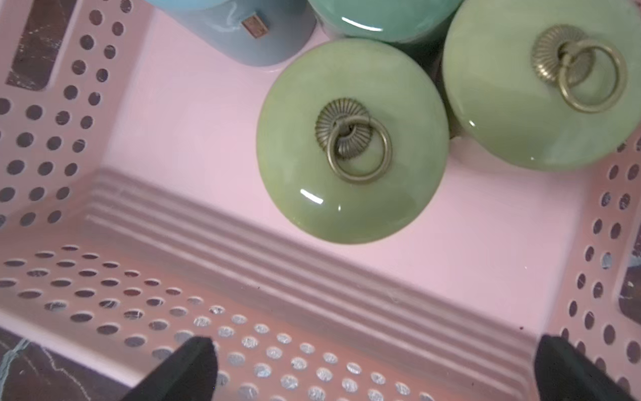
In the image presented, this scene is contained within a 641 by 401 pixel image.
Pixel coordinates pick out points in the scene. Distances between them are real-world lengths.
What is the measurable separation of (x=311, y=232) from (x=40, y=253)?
185mm

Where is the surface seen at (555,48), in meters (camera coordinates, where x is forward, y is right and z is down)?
(0.106, 0.084, -0.051)

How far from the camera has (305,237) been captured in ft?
0.77

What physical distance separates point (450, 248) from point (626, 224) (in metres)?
0.09

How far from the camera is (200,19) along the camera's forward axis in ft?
0.53

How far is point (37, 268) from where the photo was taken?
219 mm

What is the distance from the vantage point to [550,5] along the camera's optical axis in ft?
0.35

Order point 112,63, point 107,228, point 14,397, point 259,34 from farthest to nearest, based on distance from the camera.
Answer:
1. point 14,397
2. point 107,228
3. point 112,63
4. point 259,34

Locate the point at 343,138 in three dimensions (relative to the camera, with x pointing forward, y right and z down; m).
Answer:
(0.124, 0.009, -0.021)

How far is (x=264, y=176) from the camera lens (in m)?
0.14

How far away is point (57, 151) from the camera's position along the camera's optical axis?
0.23m

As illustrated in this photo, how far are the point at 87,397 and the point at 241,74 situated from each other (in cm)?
23.3

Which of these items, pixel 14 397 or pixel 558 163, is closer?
pixel 558 163

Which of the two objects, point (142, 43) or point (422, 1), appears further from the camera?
point (142, 43)

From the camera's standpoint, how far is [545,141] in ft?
0.38

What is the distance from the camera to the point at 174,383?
0.289 ft

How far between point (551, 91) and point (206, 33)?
0.17 metres

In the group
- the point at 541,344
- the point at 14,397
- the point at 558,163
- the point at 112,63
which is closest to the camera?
the point at 541,344

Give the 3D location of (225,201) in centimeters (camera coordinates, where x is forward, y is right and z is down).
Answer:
(24.5, -6.2, -0.1)

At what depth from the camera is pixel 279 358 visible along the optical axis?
20.0cm

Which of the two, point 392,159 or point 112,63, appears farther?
point 112,63

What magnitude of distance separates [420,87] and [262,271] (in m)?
0.16

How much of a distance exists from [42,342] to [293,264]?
120mm
